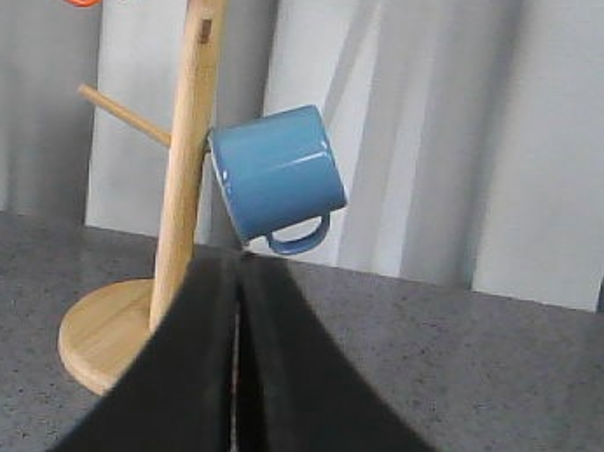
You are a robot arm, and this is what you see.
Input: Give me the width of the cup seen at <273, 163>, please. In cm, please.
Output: 6.7
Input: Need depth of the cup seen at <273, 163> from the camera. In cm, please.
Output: 49.2
